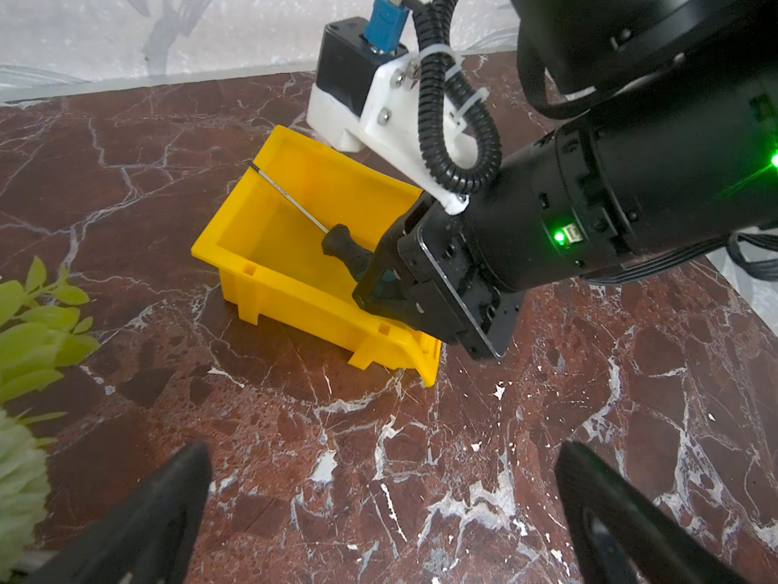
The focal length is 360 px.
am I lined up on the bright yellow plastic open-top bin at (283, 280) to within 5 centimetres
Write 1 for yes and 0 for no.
0
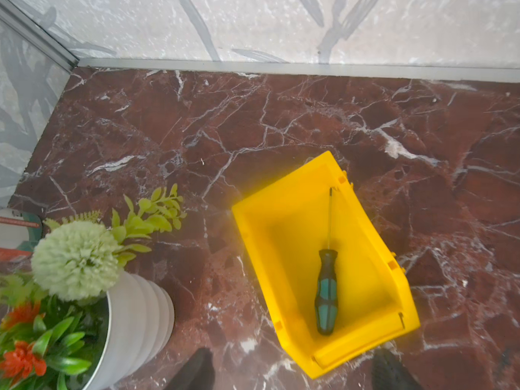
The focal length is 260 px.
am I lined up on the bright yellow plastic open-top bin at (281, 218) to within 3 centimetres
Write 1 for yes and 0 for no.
0
